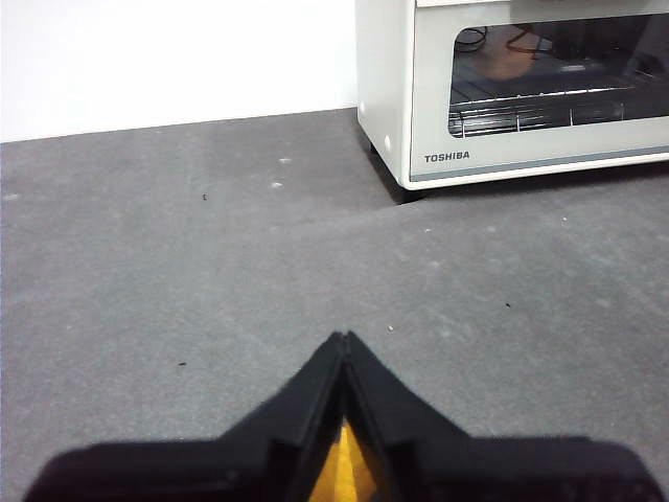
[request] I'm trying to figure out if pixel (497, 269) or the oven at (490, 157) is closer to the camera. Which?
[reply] Pixel (497, 269)
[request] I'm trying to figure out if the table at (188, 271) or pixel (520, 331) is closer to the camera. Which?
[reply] Pixel (520, 331)
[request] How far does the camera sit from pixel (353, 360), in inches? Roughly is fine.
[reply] Around 4 in
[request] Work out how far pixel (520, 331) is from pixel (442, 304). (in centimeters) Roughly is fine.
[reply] Around 5 cm
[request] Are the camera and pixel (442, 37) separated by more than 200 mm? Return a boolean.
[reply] True
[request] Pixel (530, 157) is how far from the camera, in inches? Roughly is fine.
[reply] Around 17 in
